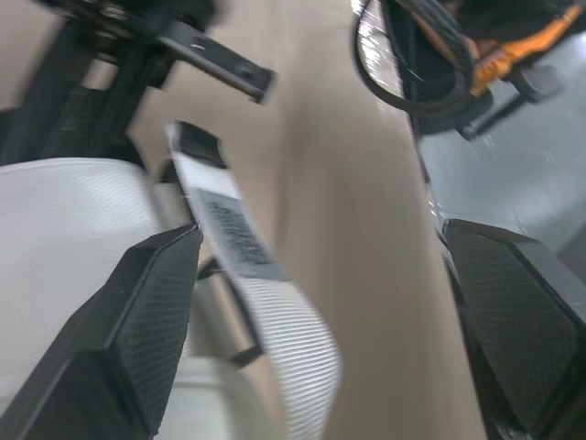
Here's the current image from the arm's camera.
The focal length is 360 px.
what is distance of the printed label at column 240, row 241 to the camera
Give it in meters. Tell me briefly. Depth: 0.114 metres.
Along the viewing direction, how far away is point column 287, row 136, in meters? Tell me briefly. Depth: 0.234 metres.
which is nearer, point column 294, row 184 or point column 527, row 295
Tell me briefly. Point column 527, row 295, by the look of it.
